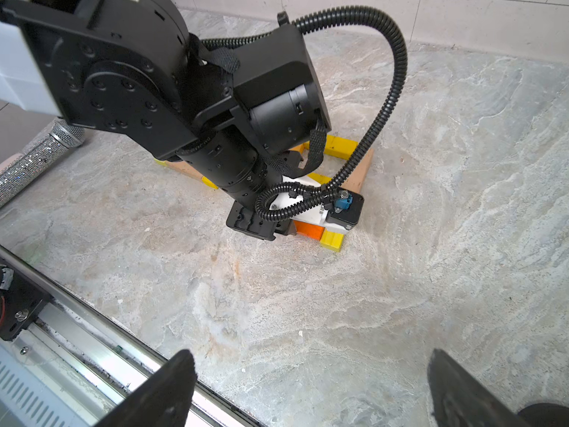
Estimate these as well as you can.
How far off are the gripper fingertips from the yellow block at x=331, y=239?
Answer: 10.4 inches
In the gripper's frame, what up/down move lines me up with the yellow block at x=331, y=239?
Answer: down 3.8 inches
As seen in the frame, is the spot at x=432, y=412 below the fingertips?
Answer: yes
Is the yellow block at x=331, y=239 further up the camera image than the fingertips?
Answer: yes
